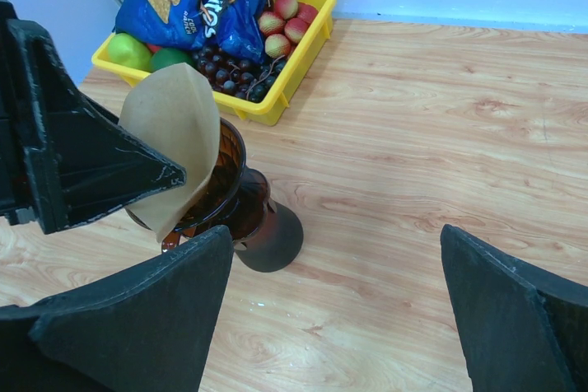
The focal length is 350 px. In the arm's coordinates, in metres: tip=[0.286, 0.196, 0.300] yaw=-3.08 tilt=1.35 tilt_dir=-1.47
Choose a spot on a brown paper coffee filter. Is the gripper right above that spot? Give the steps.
Brown paper coffee filter: pixel (169, 116)
Going straight down, the gripper lands at: (379, 320)
Gap right in the picture ~ -0.115 m
Gap up in the picture ~ 0.103 m
Picture right, in the arm's axes = (cos(yaw), sin(yaw)) = (cos(-3.08), sin(-3.08)) = (-0.998, -0.062)
Picture up, in the arm's axes = (-sin(yaw), cos(yaw)) = (0.062, -0.998)
Move = gap right * picture right + gap up * picture up = -0.115 * (-0.998, -0.062) + 0.103 * (0.062, -0.998) = (0.121, -0.096) m
New position = tip + move = (0.286, 0.196) + (0.121, -0.096) = (0.407, 0.100) m
Distance to move = sqrt(0.121**2 + (-0.096)**2) = 0.154 m
Lined up (within 0.02 m)? 0.154 >= 0.02, so no
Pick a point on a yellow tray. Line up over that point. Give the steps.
Yellow tray: pixel (263, 112)
Going straight down, the gripper lands at: (379, 320)
Gap right in the picture ~ -0.140 m
Gap up in the picture ~ 0.270 m
Picture right, in the arm's axes = (cos(yaw), sin(yaw)) = (cos(-3.08), sin(-3.08)) = (-0.998, -0.062)
Picture up, in the arm's axes = (-sin(yaw), cos(yaw)) = (0.062, -0.998)
Move = gap right * picture right + gap up * picture up = -0.140 * (-0.998, -0.062) + 0.270 * (0.062, -0.998) = (0.156, -0.261) m
New position = tip + move = (0.286, 0.196) + (0.156, -0.261) = (0.442, -0.065) m
Distance to move = sqrt(0.156**2 + (-0.261)**2) = 0.304 m
Lined up already (within 0.02 m)? 0.304 >= 0.02, so no
